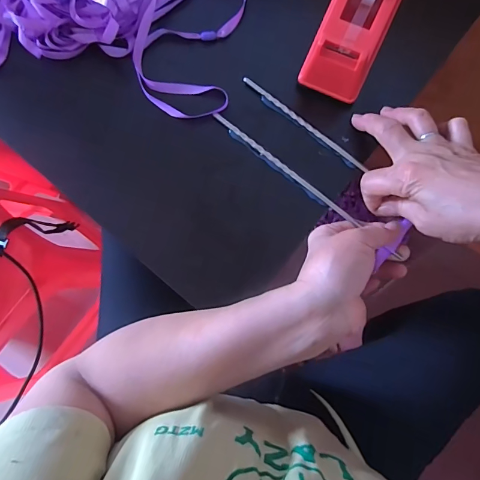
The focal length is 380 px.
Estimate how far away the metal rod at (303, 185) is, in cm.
35.9
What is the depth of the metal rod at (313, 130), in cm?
37.0
